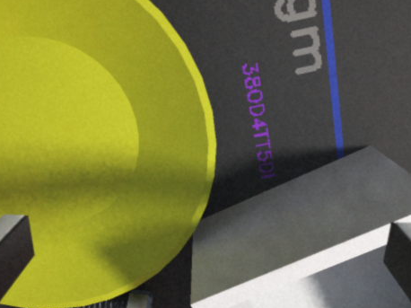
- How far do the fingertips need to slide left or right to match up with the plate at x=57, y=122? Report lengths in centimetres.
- 6.5 cm to the left.
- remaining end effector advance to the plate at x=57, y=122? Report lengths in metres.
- 0.066 m.
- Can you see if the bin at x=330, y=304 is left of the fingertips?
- No.
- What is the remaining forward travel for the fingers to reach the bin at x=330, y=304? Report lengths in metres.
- 0.070 m.
